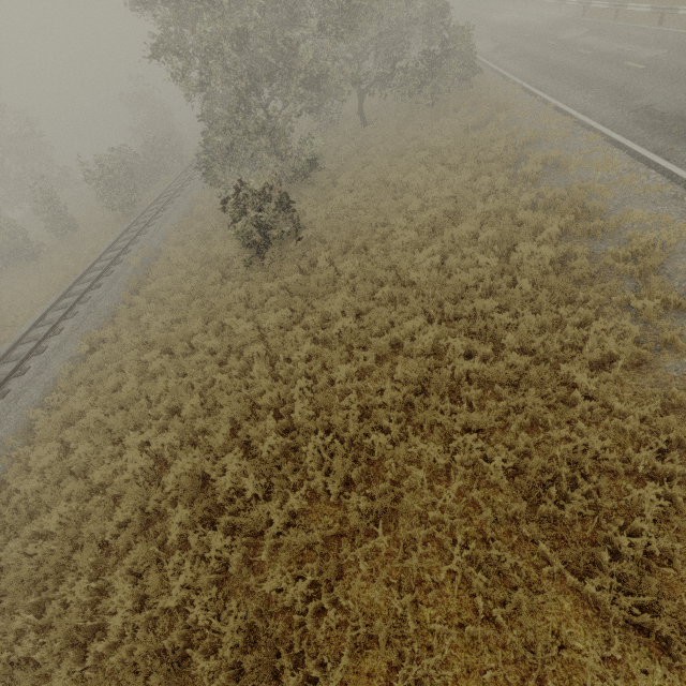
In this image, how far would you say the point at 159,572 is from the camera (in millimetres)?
6180

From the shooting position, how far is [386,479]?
6309mm

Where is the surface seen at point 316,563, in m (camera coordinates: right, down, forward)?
(-0.43, 3.62, 5.64)

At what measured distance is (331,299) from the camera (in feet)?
34.0

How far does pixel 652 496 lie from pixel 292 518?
18.2 ft

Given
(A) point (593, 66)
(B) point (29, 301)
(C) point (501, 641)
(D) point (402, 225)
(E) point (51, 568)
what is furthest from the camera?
(B) point (29, 301)

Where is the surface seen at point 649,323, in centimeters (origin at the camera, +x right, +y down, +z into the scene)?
(605, -39, 679)

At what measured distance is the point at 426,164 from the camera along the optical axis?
1591 centimetres

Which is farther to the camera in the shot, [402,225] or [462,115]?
[462,115]

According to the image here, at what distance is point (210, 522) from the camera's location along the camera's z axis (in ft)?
22.5

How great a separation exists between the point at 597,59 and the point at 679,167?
1286 cm

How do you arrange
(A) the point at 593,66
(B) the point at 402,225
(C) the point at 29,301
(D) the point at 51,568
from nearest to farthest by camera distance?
(D) the point at 51,568, (B) the point at 402,225, (A) the point at 593,66, (C) the point at 29,301

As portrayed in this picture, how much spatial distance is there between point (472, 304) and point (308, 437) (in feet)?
15.6

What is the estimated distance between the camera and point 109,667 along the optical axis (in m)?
5.64

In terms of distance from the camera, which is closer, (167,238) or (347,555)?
(347,555)

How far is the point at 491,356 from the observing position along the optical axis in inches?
295

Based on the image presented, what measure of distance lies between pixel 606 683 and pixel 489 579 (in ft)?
4.74

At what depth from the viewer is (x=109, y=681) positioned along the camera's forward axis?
5504 mm

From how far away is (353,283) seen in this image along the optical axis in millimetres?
10828

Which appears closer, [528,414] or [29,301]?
[528,414]

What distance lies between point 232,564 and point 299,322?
21.3 ft

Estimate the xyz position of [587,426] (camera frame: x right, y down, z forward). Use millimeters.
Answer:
(4270, 1448, 5980)

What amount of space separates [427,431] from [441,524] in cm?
169
